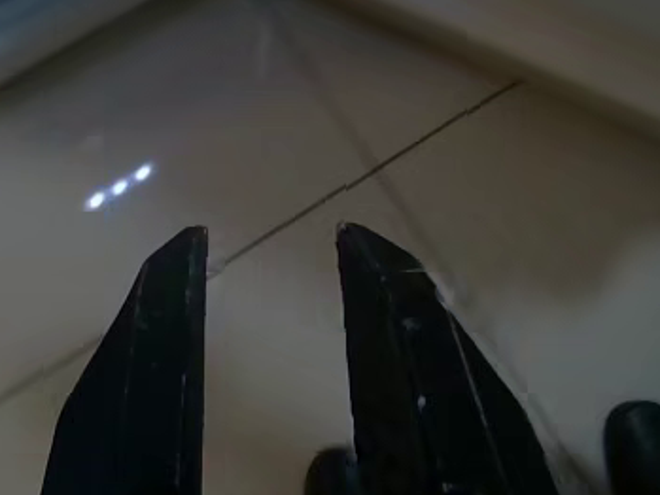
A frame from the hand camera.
| depth of the point at (x=222, y=46) (inches) | 30 |
| real distance the point at (x=558, y=397) to the point at (x=222, y=46) (inches) | 18 |
| the point at (x=129, y=320)/the point at (x=558, y=397) farther from lens | point at (x=558, y=397) |
